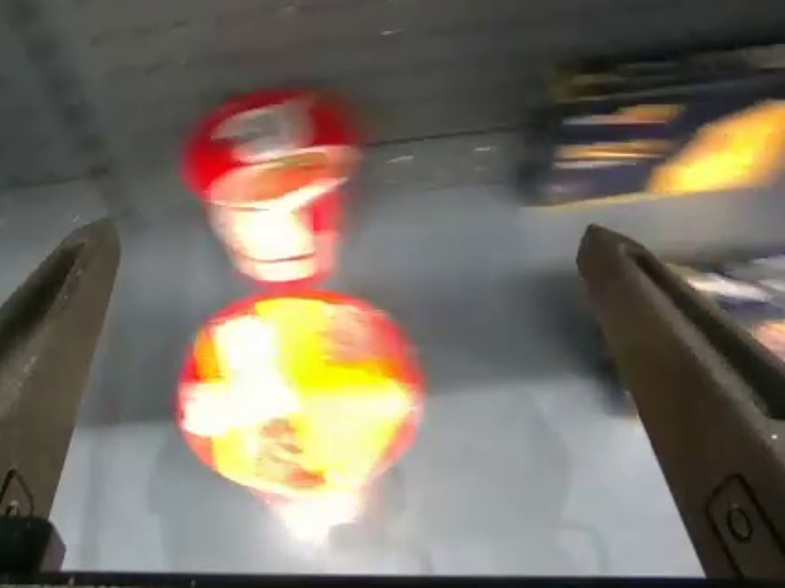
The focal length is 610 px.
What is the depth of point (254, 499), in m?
0.35
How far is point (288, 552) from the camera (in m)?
0.33
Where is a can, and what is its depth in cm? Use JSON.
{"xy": [270, 160], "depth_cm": 39.7}
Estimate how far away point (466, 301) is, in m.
0.43
